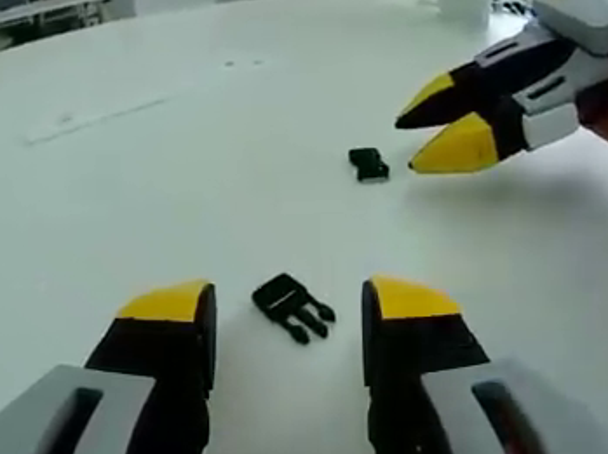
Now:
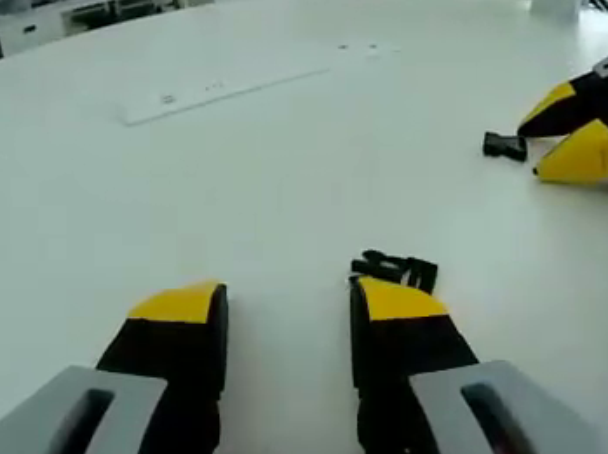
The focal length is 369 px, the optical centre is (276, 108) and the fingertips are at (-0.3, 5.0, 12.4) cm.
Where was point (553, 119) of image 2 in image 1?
[432, 110]
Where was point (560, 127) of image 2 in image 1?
[440, 117]
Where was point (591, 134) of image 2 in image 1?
[466, 127]
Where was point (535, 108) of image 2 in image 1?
[413, 101]
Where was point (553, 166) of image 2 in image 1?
[429, 159]
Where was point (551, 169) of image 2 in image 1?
[427, 162]
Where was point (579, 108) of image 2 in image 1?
[460, 99]
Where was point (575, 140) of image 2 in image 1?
[451, 132]
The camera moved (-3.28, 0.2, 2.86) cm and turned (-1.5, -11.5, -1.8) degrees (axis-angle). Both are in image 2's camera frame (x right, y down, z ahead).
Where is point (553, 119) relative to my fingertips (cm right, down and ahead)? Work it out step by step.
In image 1: (432, 110)
Lens distortion: too large to triangulate
Estimated depth ~ 18.1 cm
Right of the camera ~ 17.2 cm
Down from the camera ~ 0.7 cm
From the fingertips = (right, down, depth) - fingertips = (17.2, 0.7, 18.1) - (-0.3, 5.0, 12.4) = (17.5, -4.3, 5.7) cm
Between the fingers? no
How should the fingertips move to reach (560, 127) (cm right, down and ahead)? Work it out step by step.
In image 1: (440, 117)
Lens distortion: too large to triangulate
Estimated depth ~ 18.0 cm
Right of the camera ~ 17.8 cm
Down from the camera ~ 1.2 cm
From the fingertips = (right, down, depth) - fingertips = (17.8, 1.2, 18.0) - (-0.3, 5.0, 12.4) = (18.1, -3.8, 5.6) cm
Between the fingers? no
